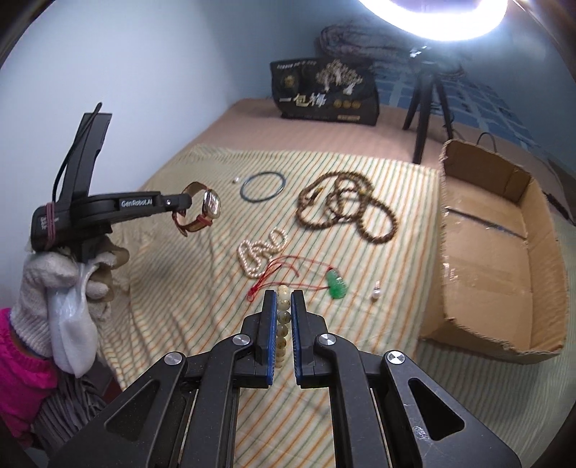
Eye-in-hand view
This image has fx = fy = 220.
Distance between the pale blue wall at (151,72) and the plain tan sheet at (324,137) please 45.0 cm.
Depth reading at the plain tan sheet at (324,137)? 39.1 cm.
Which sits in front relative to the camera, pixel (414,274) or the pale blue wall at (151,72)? Pixel (414,274).
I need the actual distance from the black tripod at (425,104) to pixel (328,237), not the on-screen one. 27.0 cm.
